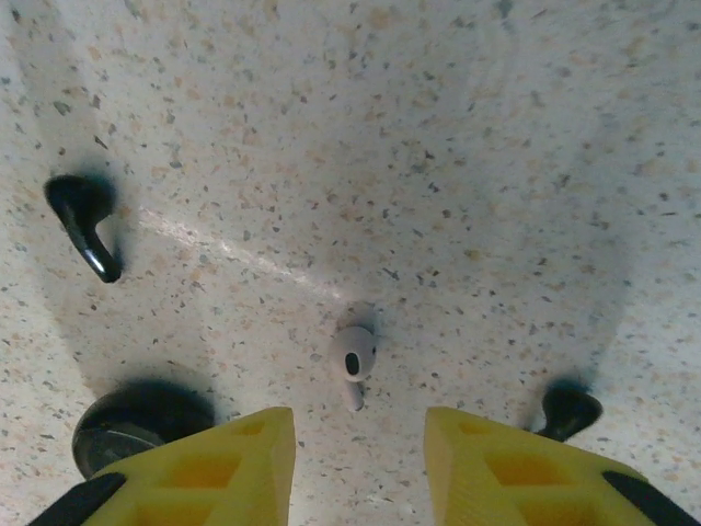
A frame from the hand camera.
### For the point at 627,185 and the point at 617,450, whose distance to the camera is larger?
point at 617,450

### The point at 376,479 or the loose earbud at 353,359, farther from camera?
point at 376,479

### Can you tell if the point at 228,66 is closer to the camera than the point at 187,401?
yes

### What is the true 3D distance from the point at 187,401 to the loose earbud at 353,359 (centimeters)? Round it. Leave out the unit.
7

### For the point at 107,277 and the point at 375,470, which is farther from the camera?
point at 375,470

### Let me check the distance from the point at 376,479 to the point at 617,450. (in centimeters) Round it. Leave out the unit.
8

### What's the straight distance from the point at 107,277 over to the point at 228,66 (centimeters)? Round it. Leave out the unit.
7

